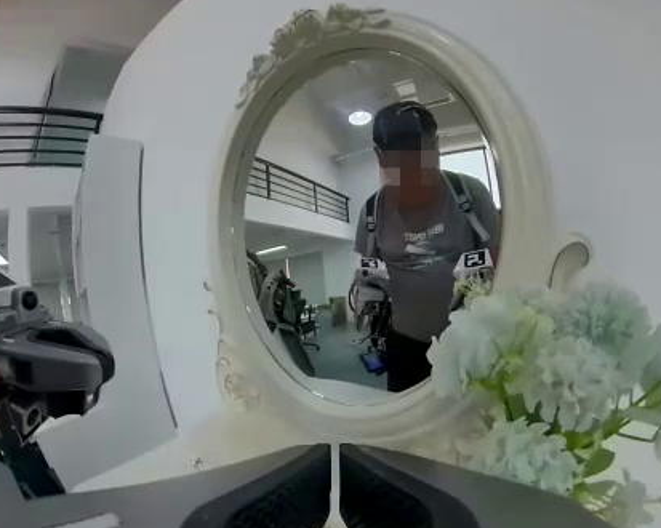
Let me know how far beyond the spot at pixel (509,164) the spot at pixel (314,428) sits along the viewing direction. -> Depth difference is 135 millimetres.
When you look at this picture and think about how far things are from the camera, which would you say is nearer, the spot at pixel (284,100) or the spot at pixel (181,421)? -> The spot at pixel (284,100), I think.
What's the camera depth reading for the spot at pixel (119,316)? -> Estimated at 788 millimetres.
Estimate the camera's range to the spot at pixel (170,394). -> Around 854 millimetres.
